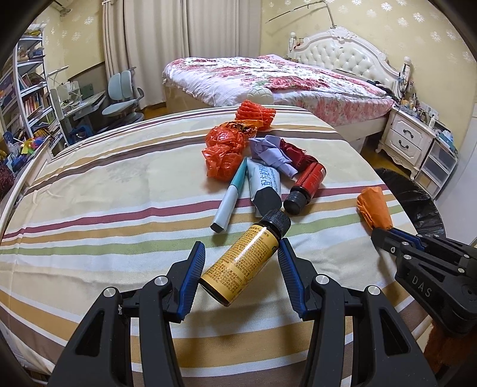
If a robot correctly reported which side of the small amber bottle @ <227, 277> the red bottle @ <307, 186> is on, what did it report, left or right?
(1) left
(2) right
2
If the small amber bottle @ <227, 277> and the red bottle @ <307, 186> swapped places, on which side of the red bottle @ <307, 186> would the small amber bottle @ <227, 277> then be in the image, right or left?
(1) right
(2) left
1
If the arm drove the camera straight at either of the small amber bottle @ <227, 277> or the red bottle @ <307, 186> at the same speed, which would leave more time to stop before impact?
(1) the small amber bottle
(2) the red bottle
2
